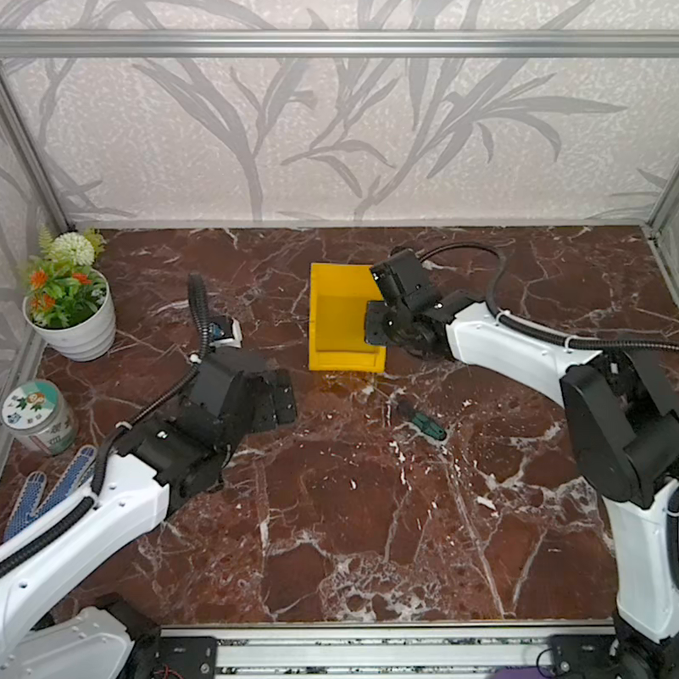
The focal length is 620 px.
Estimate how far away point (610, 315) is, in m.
1.106
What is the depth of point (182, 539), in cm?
85.8
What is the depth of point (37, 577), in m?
0.457
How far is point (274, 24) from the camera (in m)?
0.962
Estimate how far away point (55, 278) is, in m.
0.924
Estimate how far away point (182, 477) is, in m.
0.568
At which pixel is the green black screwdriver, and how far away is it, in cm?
(431, 424), 94.3 cm
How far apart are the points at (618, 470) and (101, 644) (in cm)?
50.9
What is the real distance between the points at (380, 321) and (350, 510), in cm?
27.1
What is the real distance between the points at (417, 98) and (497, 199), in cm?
29.7
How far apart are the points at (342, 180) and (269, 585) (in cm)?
71.3
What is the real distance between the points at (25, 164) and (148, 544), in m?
0.690
